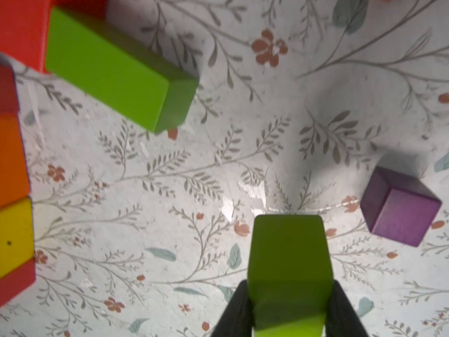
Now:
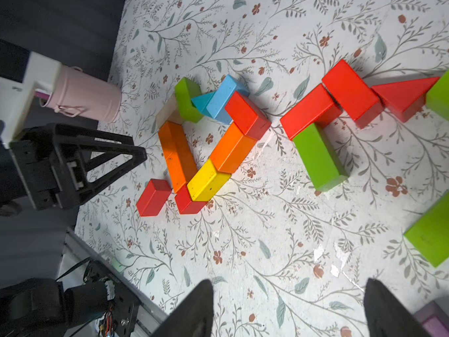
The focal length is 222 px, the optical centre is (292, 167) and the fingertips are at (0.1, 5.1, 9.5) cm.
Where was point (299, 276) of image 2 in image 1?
[224, 250]
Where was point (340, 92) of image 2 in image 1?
out of view
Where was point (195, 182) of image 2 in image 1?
out of view
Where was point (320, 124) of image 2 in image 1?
[80, 7]
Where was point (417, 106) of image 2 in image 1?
out of view
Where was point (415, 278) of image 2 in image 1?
[349, 156]
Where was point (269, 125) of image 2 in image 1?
[12, 73]
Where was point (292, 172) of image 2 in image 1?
[115, 130]
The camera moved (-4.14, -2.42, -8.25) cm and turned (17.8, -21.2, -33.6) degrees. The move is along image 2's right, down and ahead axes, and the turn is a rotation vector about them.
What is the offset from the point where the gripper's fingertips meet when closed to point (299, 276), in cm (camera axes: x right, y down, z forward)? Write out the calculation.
Same point in image 1: (224, 250)
Lens distortion: small
Corrected for the turn = (224, 250) rotated by (-17.8, 21.2, 33.6) degrees = (244, 292)
Shift in x = 244 - 299 = -55 px
Pixels from centre = 244 - 292 = -48 px
Depth = (focal length × move right - pixels from centre × move ahead) / shift = (222 × (-4.14) - (-48) × (-8.25)) / (-55) = (-919.08 - 396) / (-55) = -1315.08 / (-55) = 23.9 cm
Right of the camera ≈ 0.8 cm
Down from the camera ≈ 11.0 cm
Offset = (right, down, depth) - fingertips = (0.8, 11.0, 23.9) - (0.1, 5.1, 9.5) = (0.7, 5.9, 14.4) cm
Between the fingers? no
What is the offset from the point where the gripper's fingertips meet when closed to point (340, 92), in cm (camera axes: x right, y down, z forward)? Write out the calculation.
Same point in image 1: out of view, so can't triangulate
Depth ≈ 22.1 cm
Right of the camera ≈ 4.8 cm
Down from the camera ≈ -6.9 cm
Offset = (right, down, depth) - fingertips = (4.8, -6.9, 22.1) - (0.1, 5.1, 9.5) = (4.7, -12.0, 12.6) cm
Between the fingers? no
